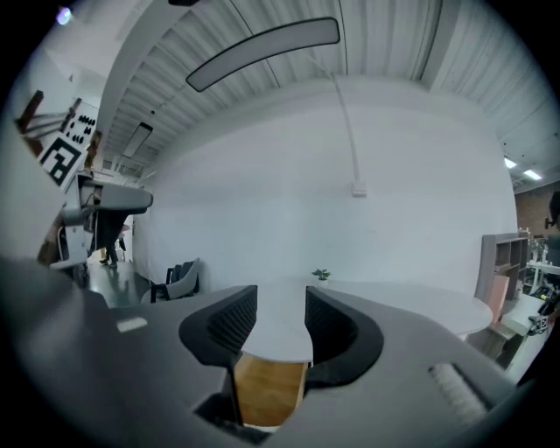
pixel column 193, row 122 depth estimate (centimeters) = 136.9
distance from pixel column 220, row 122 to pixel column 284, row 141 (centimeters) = 94.6
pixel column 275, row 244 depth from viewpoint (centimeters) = 86.8
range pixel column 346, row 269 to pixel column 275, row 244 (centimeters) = 47.6
